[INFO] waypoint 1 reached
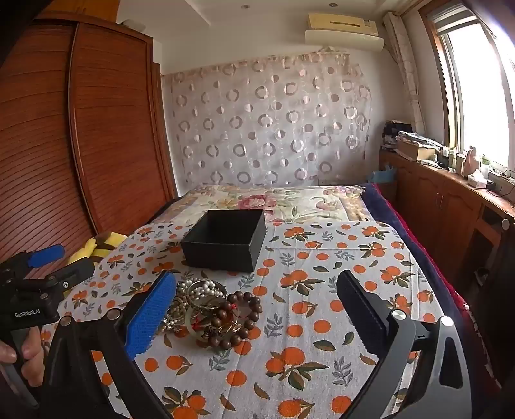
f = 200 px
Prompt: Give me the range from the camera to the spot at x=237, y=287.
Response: Roughly 29 cm.

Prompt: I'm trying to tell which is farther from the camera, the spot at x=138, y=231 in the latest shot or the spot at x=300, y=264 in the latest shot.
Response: The spot at x=138, y=231 in the latest shot is further away.

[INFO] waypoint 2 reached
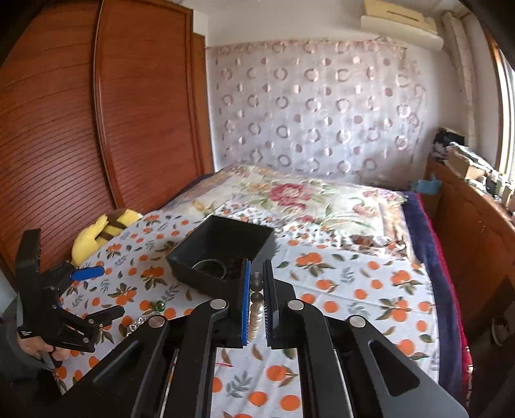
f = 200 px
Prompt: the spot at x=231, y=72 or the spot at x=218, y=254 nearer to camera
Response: The spot at x=218, y=254 is closer.

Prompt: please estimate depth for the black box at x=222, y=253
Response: Around 35 cm.

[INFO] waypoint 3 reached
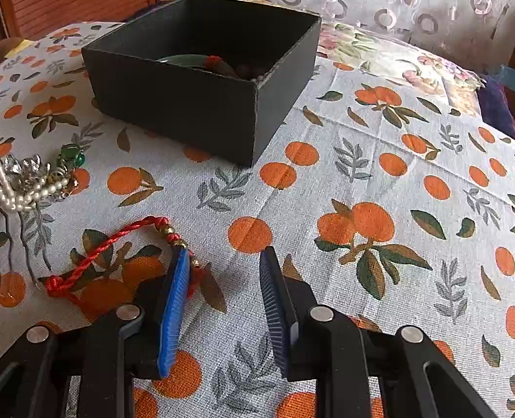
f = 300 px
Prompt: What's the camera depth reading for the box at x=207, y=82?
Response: Depth: 13 cm.

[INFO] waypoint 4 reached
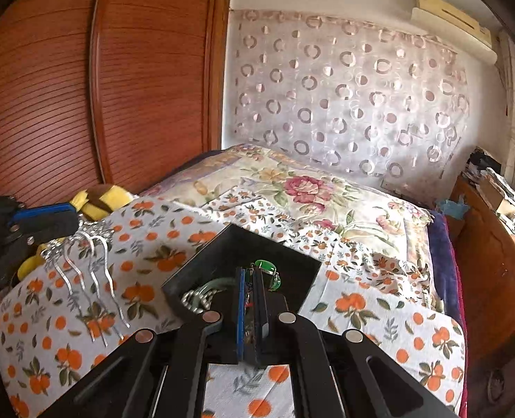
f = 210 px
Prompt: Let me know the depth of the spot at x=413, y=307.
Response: Estimated at 23 cm.

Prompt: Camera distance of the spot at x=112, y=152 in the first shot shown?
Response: Its depth is about 84 cm.

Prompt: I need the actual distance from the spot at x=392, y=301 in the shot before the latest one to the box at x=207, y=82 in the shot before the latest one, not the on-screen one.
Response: I get 14 cm.

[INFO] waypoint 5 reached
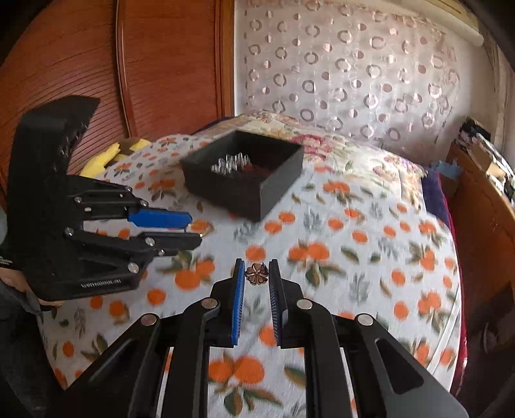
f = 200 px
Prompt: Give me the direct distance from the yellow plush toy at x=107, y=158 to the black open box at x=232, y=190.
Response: My estimate is 55 cm.

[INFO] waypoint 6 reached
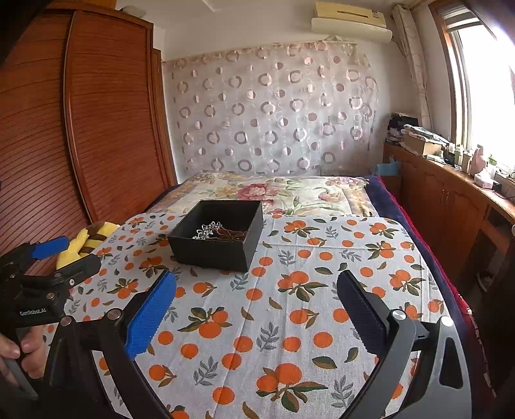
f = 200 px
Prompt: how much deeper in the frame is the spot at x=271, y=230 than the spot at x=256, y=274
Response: It's 9 cm farther away.

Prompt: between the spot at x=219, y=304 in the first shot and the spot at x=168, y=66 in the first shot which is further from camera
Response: The spot at x=168, y=66 in the first shot is further.

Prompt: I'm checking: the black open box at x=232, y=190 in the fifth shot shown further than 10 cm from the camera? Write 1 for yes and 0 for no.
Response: 1

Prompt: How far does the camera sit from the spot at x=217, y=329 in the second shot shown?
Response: I'd estimate 7 cm.

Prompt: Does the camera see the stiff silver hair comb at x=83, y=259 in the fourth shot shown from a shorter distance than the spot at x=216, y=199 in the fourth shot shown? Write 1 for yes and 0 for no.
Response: 1

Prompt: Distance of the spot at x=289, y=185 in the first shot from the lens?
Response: About 222 cm.

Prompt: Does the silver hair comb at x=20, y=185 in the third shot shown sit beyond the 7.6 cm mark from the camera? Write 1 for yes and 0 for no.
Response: 1

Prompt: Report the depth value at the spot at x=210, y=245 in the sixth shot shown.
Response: I'd estimate 27 cm.

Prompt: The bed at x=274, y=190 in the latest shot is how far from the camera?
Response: Depth: 123 cm.

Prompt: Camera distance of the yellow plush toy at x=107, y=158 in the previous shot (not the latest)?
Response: Approximately 48 cm.

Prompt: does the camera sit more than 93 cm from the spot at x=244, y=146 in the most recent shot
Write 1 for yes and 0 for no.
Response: 1

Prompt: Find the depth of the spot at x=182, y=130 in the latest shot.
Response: I'd say 207 cm.

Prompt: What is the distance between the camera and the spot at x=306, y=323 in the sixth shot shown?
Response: That's 20 cm.

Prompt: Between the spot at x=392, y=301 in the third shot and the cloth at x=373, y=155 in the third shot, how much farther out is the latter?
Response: About 6 cm.

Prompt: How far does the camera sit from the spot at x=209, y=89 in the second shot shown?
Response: It's 195 cm away.

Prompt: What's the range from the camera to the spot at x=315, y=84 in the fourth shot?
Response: 163 cm.

